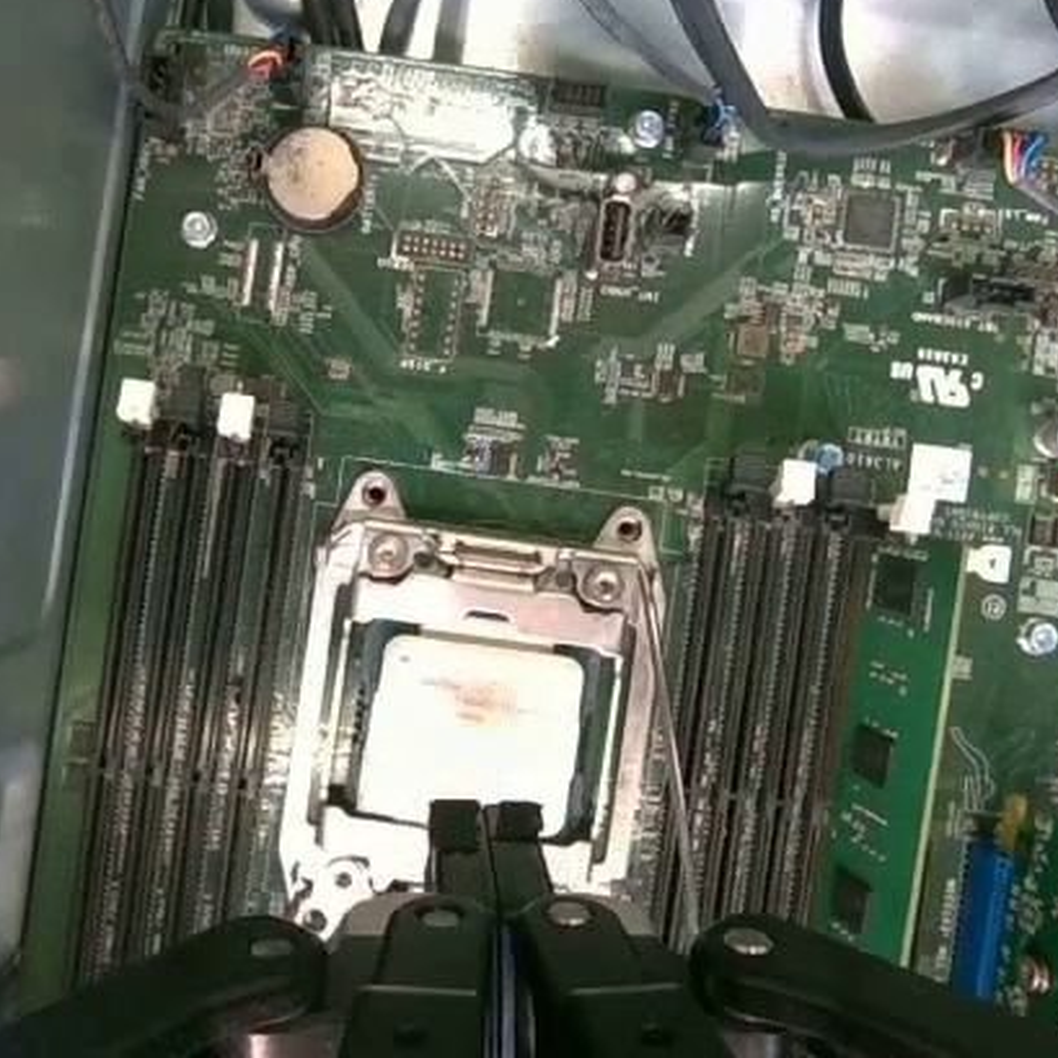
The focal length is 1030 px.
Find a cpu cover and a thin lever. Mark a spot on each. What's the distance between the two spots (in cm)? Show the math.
Cpu cover: pixel (472, 562), depth ~ 21.8 cm
Thin lever: pixel (676, 787), depth ~ 22.1 cm
Offset across the image ~ 6.6 cm
Depth offset = 22.1 - 21.8 = 0.3 cm
Total distance = sqrt(offset across the image**2 + depth offset**2) = sqrt(6.6**2 + 0.3**2) = 6.6 cm
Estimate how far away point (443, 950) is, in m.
0.105
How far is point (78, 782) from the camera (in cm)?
22.2
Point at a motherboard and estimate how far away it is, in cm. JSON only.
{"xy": [490, 306], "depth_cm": 22.5}
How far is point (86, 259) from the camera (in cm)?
21.4
